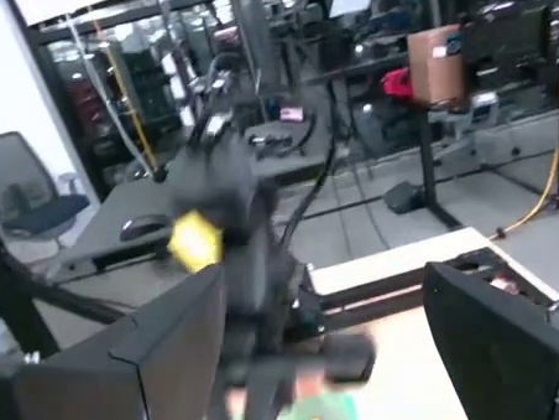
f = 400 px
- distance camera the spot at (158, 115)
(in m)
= 3.47
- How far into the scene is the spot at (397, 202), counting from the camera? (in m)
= 2.78
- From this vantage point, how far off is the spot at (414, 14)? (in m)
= 3.24
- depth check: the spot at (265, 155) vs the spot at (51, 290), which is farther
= spot at (265, 155)
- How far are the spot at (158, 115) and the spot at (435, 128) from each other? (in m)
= 2.37
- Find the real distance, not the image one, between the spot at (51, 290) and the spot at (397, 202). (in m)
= 2.50
